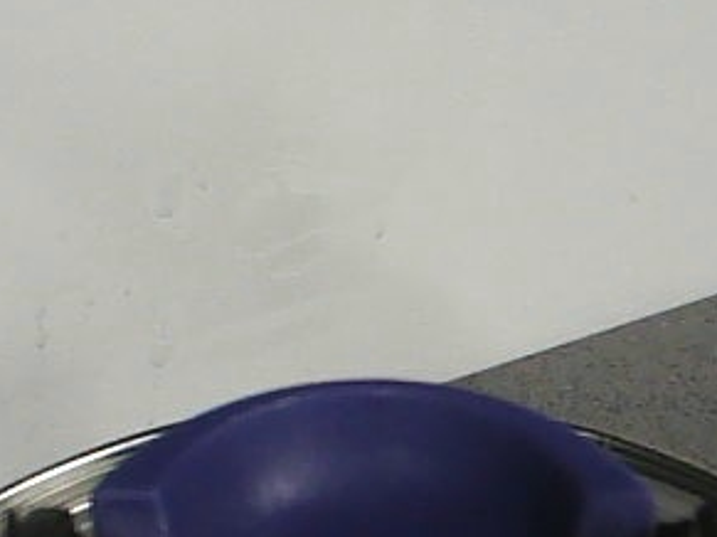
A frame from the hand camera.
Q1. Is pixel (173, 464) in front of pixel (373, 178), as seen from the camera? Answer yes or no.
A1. yes

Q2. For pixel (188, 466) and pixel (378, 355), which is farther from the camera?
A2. Pixel (378, 355) is the more distant one.

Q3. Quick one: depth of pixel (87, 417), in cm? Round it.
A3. Roughly 42 cm from the viewpoint.

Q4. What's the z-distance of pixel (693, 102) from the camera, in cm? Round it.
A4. Roughly 49 cm.

